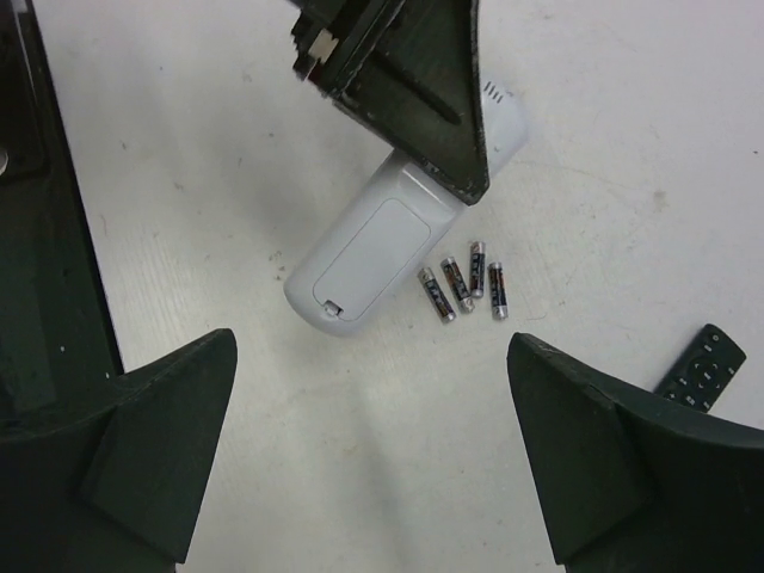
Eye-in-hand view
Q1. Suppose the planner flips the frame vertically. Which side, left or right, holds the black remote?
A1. Right

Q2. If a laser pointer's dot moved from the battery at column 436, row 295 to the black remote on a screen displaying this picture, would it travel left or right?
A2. Right

